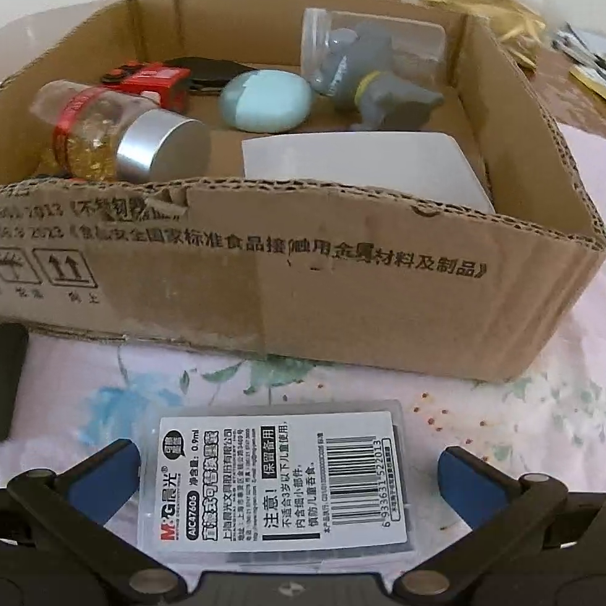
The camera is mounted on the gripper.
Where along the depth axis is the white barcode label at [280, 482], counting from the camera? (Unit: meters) 0.137 m
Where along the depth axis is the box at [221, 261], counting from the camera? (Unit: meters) 0.125 m
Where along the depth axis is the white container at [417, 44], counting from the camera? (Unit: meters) 0.233 m
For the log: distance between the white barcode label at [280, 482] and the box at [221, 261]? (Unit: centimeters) 6.8 cm
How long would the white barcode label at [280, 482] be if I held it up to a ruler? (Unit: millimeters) 77 mm
